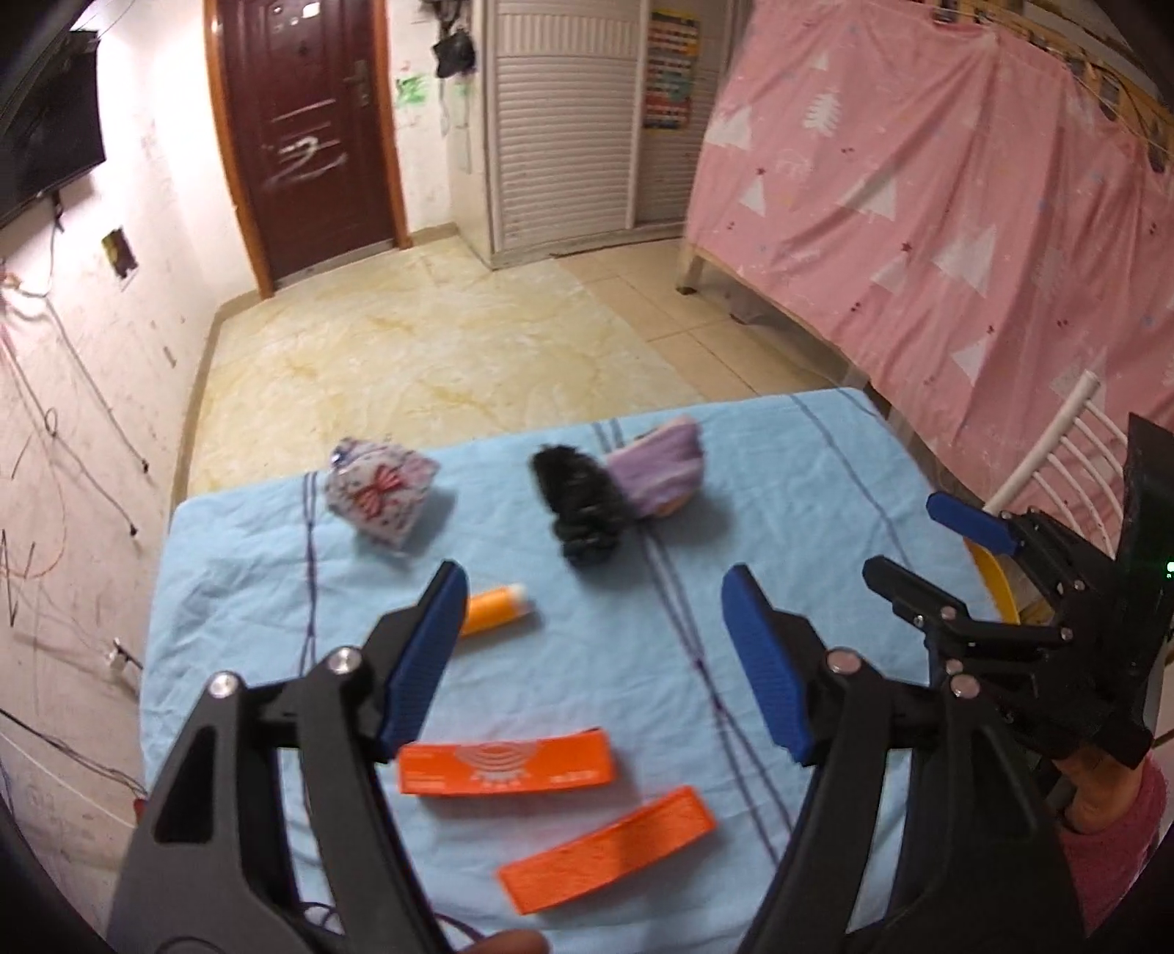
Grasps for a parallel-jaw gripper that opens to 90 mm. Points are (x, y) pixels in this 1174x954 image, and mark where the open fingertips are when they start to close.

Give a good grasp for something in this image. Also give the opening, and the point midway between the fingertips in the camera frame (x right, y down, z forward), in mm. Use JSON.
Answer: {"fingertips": [[325, 531], [452, 459]], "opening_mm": 90, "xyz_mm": [-121, 19, 248]}

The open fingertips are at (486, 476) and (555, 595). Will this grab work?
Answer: No

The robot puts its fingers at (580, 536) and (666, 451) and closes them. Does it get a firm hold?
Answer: No

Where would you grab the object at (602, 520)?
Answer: [[597, 453], [653, 536]]

